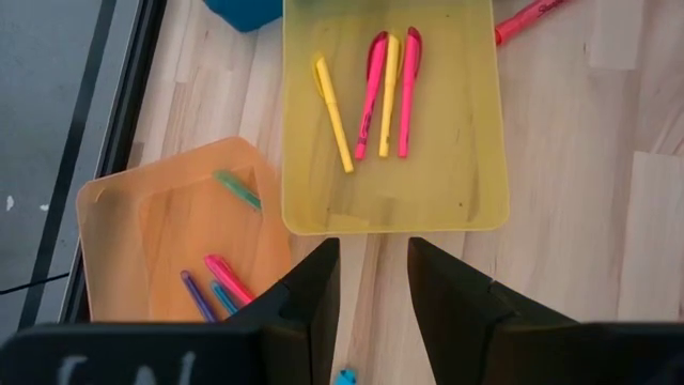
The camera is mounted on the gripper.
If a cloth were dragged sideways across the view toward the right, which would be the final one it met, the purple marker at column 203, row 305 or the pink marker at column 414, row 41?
the pink marker
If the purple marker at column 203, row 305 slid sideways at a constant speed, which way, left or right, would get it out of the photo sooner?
left
